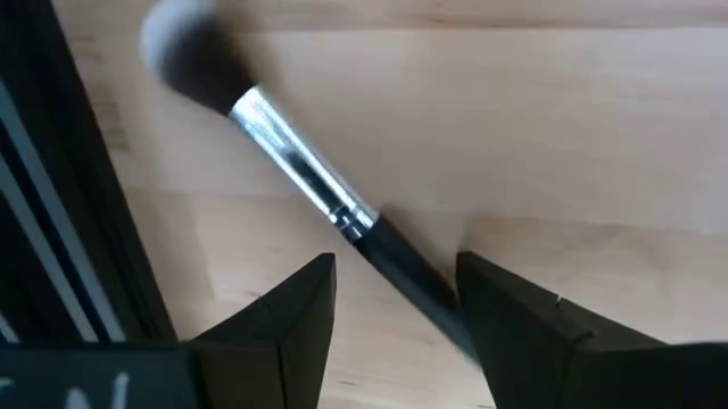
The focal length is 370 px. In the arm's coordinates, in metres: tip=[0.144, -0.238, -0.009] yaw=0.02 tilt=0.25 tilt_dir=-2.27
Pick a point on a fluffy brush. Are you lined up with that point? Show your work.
Fluffy brush: at (284, 159)
Where the gripper would land: (401, 270)
Error right in the picture ≈ -0.034 m
Error up in the picture ≈ 0.032 m
Picture right, in the arm's axes = (cos(yaw), sin(yaw)) = (cos(0.02), sin(0.02)) = (1.000, 0.020)
Picture up, in the arm's axes = (-sin(yaw), cos(yaw)) = (-0.020, 1.000)
Move = error right × picture right + error up × picture up = -0.034 × (1.000, 0.020) + 0.032 × (-0.020, 1.000) = (-0.035, 0.031) m
Goal = tip + move = (0.144, -0.238) + (-0.035, 0.031) = (0.109, -0.207) m
Distance to move = √((-0.035)² + 0.031²) = 0.047 m
Lined up (within 0.02 m)? 0.047 ≥ 0.02, so no
